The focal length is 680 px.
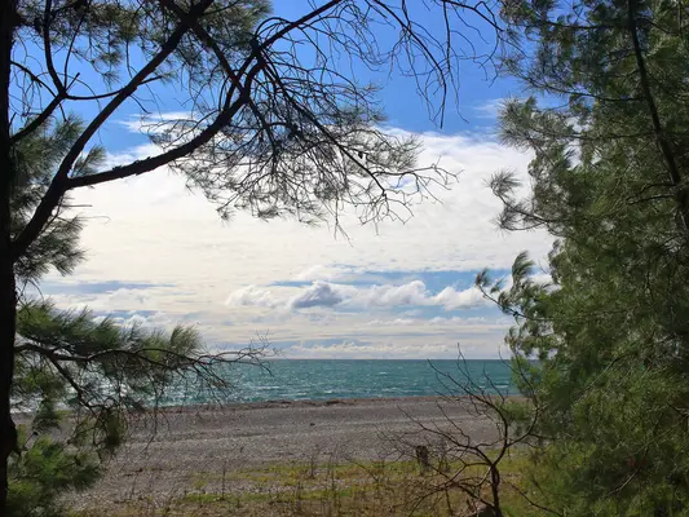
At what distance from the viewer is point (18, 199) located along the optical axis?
4026mm

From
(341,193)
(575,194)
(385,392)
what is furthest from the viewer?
(385,392)

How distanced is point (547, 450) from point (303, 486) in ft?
22.3

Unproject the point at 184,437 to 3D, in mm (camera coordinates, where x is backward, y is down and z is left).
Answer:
(-23558, 6180, 5529)

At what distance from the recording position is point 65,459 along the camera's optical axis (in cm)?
473

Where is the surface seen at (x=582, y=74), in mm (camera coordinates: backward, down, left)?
(-4402, -1201, -1551)

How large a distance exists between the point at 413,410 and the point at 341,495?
2438cm

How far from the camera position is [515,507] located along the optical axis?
718 cm

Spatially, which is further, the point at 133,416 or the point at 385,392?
the point at 385,392

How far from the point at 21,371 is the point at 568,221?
3745 millimetres

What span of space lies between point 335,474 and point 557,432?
821 centimetres

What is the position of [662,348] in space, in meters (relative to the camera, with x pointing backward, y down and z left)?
(-4.22, 0.56, -1.99)

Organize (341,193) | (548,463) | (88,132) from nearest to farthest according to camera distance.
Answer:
1. (88,132)
2. (341,193)
3. (548,463)

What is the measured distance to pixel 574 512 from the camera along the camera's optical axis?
4.95 metres

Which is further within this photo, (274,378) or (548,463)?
(548,463)

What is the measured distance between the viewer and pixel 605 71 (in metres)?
4.30

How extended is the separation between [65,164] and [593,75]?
3193 mm

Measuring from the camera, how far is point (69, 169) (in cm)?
294

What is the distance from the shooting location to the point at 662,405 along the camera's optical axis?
393cm

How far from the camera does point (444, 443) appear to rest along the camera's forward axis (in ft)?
15.6

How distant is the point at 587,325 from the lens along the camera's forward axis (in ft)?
15.8

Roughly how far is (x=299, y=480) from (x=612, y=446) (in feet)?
29.4
